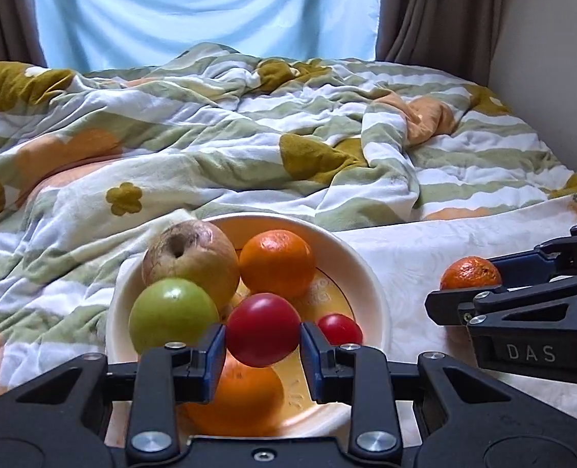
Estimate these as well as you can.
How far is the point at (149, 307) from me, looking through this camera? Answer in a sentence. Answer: The distance between the camera and the point at (149, 307) comes out to 0.191m.
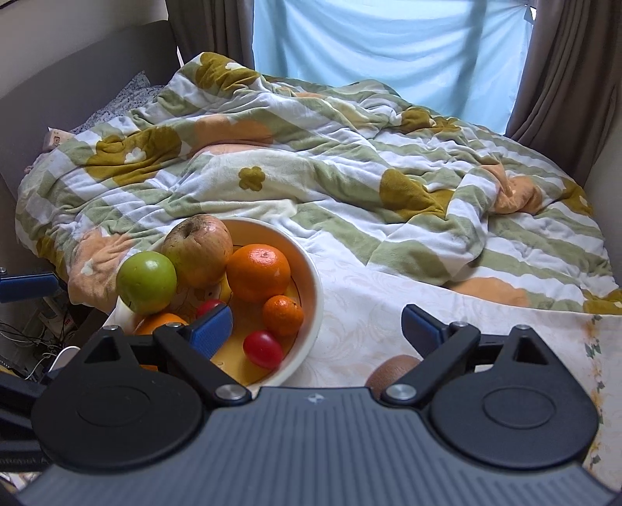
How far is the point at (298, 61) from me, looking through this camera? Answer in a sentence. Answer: The distance between the camera and the point at (298, 61) comes out to 1.250m.
